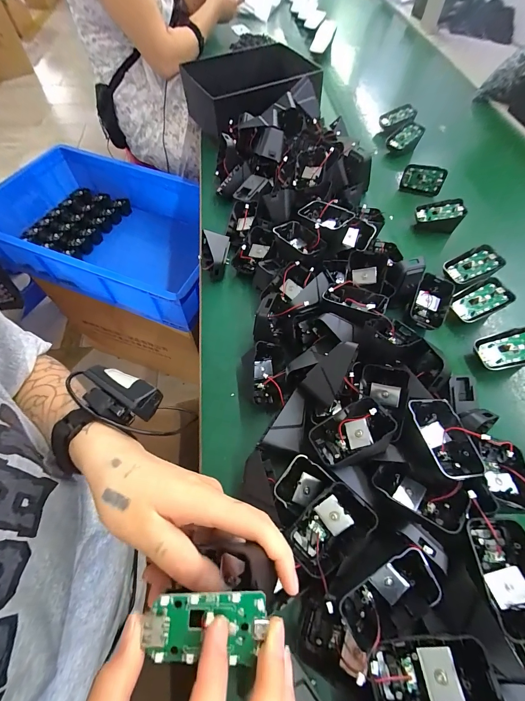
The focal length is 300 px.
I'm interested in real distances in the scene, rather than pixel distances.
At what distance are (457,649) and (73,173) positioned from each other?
129.5 centimetres

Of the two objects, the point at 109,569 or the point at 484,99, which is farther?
the point at 484,99

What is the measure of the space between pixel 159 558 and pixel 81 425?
4.96 inches

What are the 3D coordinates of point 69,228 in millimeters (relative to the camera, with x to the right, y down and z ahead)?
(-572, -363, 916)

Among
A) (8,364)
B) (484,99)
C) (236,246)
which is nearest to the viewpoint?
(8,364)

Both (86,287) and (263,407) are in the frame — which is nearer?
(263,407)

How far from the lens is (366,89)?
1233 mm

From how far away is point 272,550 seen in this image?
18.7 cm

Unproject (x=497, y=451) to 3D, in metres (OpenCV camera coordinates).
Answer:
(0.238, 0.102, 0.300)

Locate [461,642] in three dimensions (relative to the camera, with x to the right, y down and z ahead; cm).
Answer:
(12.1, 17.7, 17.7)

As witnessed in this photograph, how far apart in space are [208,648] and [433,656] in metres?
0.150

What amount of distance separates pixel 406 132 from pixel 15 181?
105.3 centimetres

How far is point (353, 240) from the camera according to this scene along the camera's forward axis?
44.5cm

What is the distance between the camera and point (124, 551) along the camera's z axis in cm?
32.5

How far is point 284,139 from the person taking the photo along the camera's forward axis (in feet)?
1.798

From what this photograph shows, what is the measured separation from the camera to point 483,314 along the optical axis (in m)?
0.380

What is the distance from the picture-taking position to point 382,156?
632mm

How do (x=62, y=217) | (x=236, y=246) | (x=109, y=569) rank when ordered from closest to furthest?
(x=109, y=569) < (x=236, y=246) < (x=62, y=217)

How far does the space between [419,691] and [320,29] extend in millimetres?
1446

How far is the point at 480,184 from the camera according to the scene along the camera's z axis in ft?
2.429

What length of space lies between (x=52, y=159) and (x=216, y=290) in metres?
0.893

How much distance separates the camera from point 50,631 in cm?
22.6

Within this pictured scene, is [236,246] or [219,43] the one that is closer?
[236,246]
